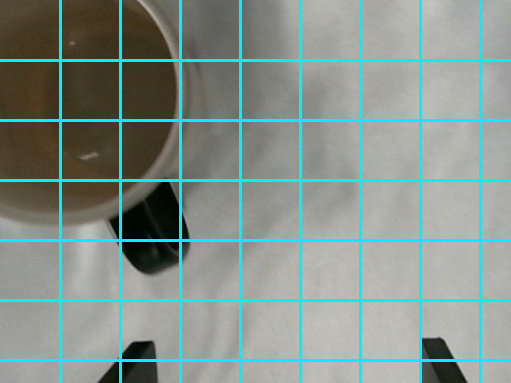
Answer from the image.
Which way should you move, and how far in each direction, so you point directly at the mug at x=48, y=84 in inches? left 4.7, up 3.8
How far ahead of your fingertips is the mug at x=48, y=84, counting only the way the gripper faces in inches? 2.9
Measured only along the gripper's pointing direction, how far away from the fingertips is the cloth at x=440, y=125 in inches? 4.1
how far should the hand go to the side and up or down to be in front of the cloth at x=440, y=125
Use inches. right 3.1, up 3.0
